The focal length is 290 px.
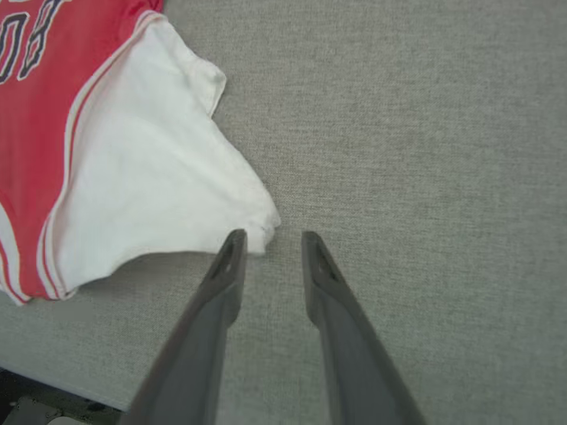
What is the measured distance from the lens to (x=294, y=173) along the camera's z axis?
0.474ft

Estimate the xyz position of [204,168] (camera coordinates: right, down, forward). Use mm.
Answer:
(-39, -22, 141)

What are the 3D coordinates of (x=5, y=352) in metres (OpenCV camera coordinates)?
(-0.174, 0.088, 0.163)

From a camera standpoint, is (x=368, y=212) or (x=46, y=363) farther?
(x=46, y=363)

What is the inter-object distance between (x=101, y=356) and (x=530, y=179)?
228 mm

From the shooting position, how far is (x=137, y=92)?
0.151 metres

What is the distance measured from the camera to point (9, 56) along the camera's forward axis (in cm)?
17.1

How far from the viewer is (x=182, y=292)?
15.0 centimetres

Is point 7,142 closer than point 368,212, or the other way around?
point 368,212

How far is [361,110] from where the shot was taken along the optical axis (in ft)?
0.466

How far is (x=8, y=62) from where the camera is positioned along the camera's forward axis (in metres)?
0.170

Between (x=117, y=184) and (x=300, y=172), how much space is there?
0.317 ft

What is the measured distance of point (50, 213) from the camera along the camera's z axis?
0.492 feet

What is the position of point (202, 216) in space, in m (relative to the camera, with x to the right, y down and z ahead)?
(-0.040, 0.002, 0.140)

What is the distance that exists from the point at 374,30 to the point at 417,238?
10.4 cm

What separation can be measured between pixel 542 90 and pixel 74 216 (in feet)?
0.776

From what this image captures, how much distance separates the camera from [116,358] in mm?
152

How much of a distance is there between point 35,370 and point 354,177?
21.4 centimetres

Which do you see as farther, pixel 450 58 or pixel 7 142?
pixel 7 142

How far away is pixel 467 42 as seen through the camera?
13.9cm

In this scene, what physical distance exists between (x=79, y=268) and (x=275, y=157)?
0.120m
